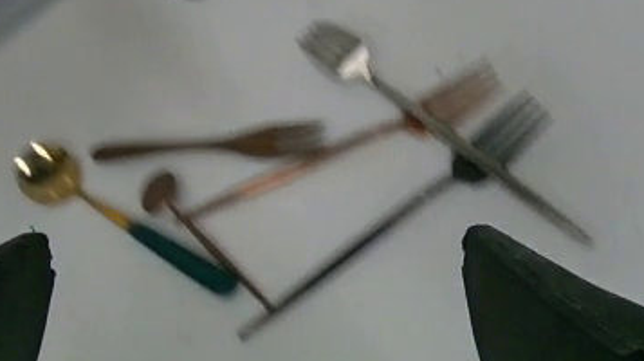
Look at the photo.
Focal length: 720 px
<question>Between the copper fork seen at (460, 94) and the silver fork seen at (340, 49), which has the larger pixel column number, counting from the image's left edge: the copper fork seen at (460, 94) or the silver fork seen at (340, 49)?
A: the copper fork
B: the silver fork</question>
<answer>A</answer>
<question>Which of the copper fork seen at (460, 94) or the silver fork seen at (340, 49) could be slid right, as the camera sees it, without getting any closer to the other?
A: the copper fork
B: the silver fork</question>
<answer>A</answer>
